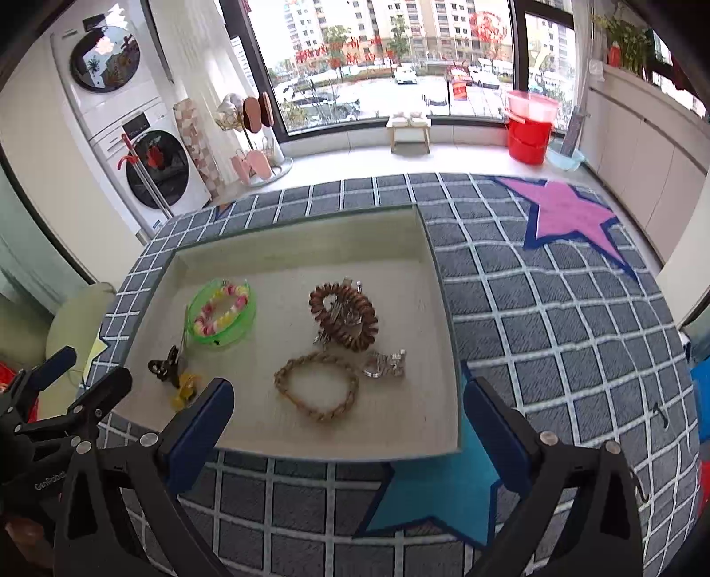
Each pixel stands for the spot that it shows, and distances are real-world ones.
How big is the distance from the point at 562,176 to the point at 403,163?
41.98 inches

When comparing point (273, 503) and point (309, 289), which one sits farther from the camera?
point (309, 289)

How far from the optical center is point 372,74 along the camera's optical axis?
52.30 inches

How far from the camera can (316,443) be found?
6.48 inches

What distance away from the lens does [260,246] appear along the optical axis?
0.28 metres

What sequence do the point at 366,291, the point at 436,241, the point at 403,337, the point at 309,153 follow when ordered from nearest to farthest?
the point at 403,337 → the point at 366,291 → the point at 436,241 → the point at 309,153

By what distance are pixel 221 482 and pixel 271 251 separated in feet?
0.74

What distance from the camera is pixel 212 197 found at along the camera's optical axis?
169.2cm

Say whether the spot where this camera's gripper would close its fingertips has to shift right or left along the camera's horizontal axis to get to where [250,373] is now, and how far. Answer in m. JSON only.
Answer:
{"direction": "left", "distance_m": 0.079}

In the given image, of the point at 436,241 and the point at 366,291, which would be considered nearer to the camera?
the point at 366,291

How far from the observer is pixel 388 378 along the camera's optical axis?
0.601 feet

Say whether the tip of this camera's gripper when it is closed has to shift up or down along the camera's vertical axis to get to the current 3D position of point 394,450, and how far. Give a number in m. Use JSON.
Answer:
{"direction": "down", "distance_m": 0.057}

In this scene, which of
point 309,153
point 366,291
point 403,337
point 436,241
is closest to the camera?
point 403,337

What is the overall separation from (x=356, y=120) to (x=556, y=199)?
179.8cm

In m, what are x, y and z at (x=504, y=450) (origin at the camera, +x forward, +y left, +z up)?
(0.066, -0.049, -0.046)

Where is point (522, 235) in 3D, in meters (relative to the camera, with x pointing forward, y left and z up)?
(0.238, -0.183, 0.071)

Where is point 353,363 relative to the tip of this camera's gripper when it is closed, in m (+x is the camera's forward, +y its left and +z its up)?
(0.062, -0.003, -0.007)

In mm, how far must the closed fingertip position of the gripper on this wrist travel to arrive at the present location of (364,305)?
70

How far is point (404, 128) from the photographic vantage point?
1.43 metres

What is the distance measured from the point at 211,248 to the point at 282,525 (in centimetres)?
28.3

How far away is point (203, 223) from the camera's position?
0.38m

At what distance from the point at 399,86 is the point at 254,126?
99.1 centimetres

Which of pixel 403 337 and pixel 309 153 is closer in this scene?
pixel 403 337

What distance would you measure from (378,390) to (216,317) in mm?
161

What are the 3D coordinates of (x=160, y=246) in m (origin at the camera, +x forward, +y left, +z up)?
(0.372, 0.313, 0.095)

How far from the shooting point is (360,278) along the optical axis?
0.791 feet

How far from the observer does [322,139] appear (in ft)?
5.58
